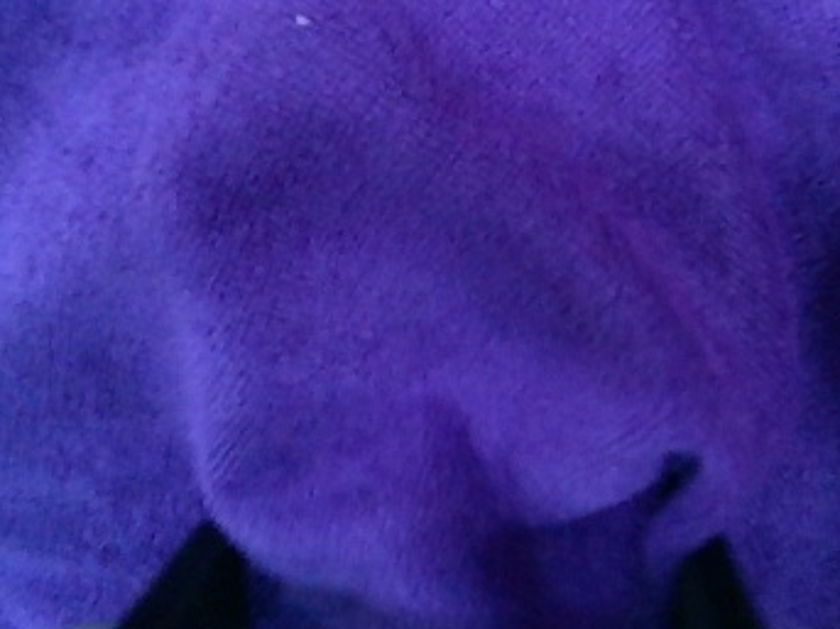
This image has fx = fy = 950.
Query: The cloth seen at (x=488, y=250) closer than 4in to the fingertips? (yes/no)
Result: Yes
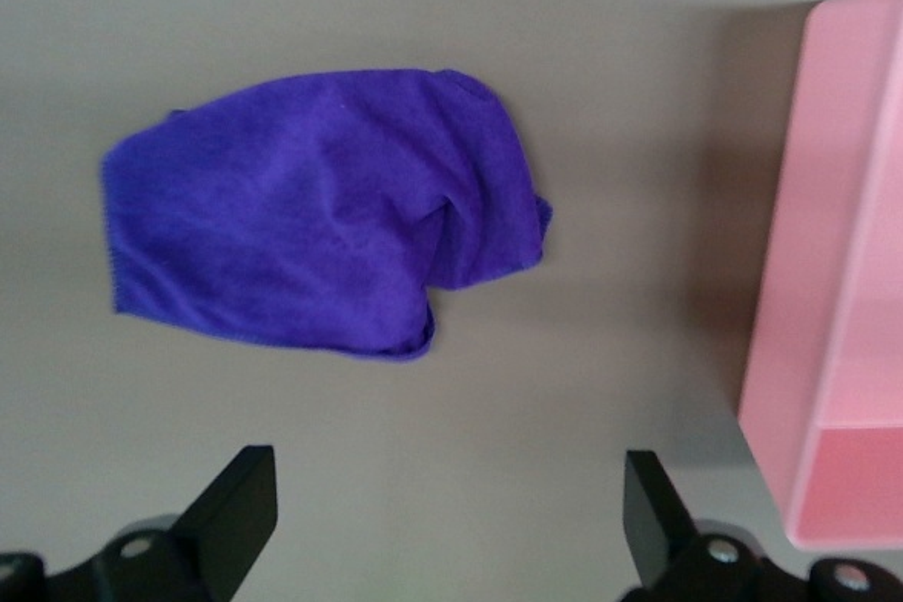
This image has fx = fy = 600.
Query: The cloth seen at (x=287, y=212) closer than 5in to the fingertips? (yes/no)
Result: No
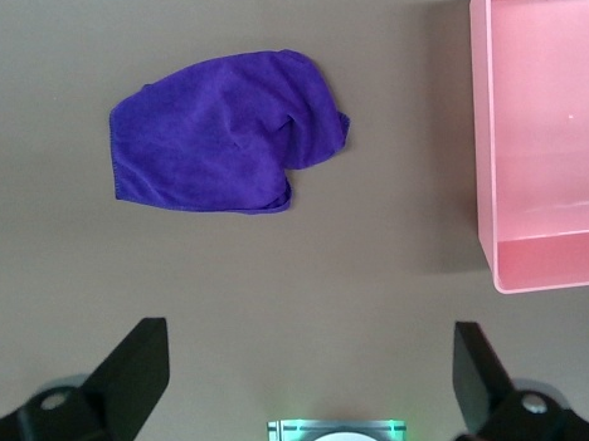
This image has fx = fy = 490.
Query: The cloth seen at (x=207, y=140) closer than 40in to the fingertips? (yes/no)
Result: Yes
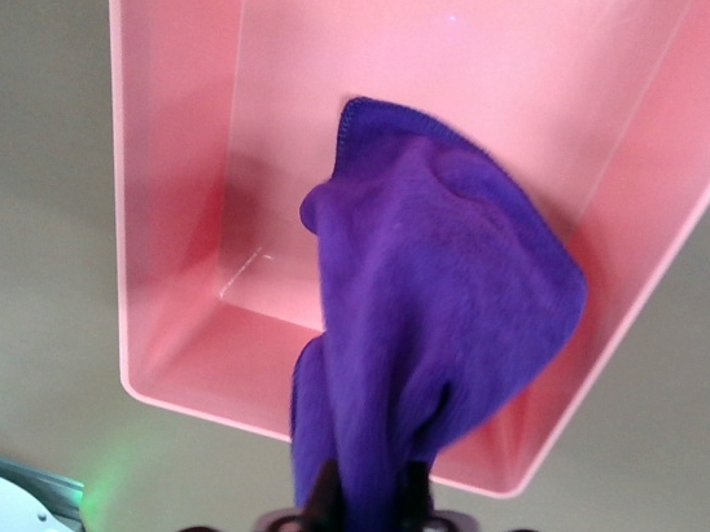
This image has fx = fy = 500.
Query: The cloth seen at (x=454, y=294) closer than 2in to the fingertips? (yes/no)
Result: No
